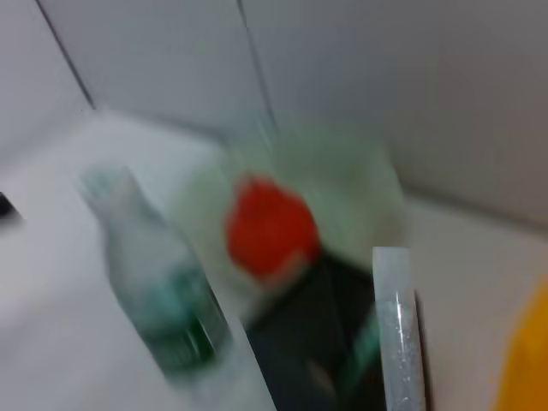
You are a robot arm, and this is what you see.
### the depth at the spot at [74, 271]? Tell me briefly.
The camera depth at the spot at [74, 271] is 52.6 centimetres.

### Going by depth from the camera, is the spot at [295, 170] the nearer one relative to the spot at [459, 282]? Reply YES or NO.
NO.

### Compare the depth of the spot at [37, 253] and the spot at [501, 25]; which is closer to the camera? Answer in a sentence.
Of the spot at [37, 253] and the spot at [501, 25], the shallower in depth is the spot at [501, 25].

### the depth at the spot at [382, 205]? Answer in a sentence.
In this image, the depth of the spot at [382, 205] is roughly 48.4 centimetres.

### depth from camera for the spot at [276, 308]
Answer in a sentence.
The camera sees the spot at [276, 308] at a depth of 30.4 centimetres.

### What is the Euclidean distance between the spot at [37, 253] and the spot at [501, 25]? Answer in a sentence.
The distance separating the spot at [37, 253] and the spot at [501, 25] is roughly 49.5 centimetres.

